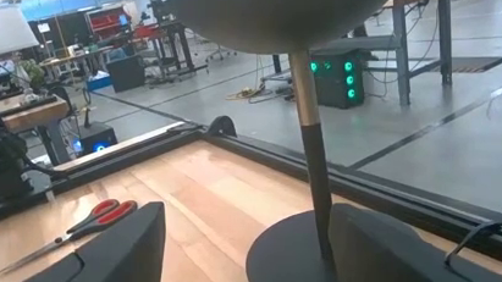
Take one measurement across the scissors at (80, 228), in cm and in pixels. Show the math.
Real span ≈ 18.2 cm
Edge pixels: (7, 273), (126, 201)
Span in pixels = sqrt((126 - 7)^2 + (273 - 201)^2) = 139 px
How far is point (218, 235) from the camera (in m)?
0.480
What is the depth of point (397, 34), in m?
3.231
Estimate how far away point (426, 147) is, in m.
2.464
